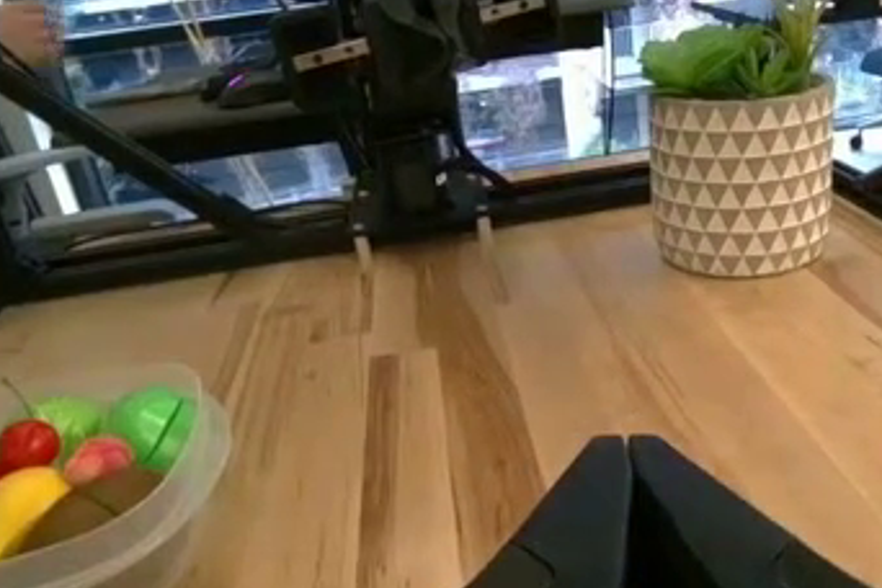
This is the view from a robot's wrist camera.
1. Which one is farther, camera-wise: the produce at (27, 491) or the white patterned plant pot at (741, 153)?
the white patterned plant pot
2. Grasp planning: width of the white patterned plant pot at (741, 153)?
12.8 centimeters
